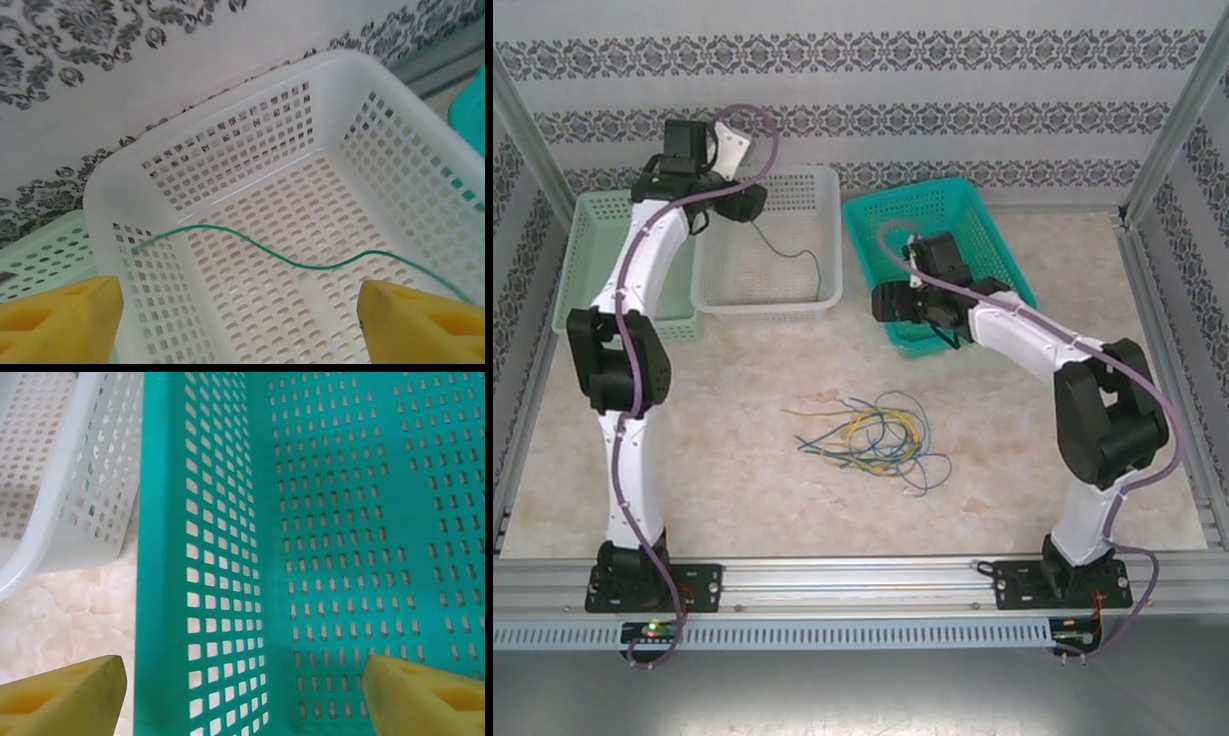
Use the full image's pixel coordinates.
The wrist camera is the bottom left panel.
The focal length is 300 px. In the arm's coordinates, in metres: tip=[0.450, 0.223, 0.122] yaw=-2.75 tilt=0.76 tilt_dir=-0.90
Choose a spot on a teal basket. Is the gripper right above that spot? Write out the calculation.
Teal basket: at (196, 562)
Where the gripper would land: (284, 654)
Offset right in the image ≈ -0.027 m
Offset up in the image ≈ 0.042 m
Image right, in the arm's axes = (cos(yaw), sin(yaw)) = (cos(-2.75), sin(-2.75)) = (-0.924, -0.382)
Image up, in the arm's axes = (-sin(yaw), cos(yaw)) = (0.382, -0.924)
Move = offset right × image right + offset up × image up = -0.027 × (-0.924, -0.382) + 0.042 × (0.382, -0.924) = (0.041, -0.028) m
New position = tip + move = (0.450, 0.223) + (0.041, -0.028) = (0.491, 0.195) m
Distance to move = √(0.041² + (-0.028)²) = 0.050 m
Lined up (within 0.02 m)? 0.050 ≥ 0.02, so no
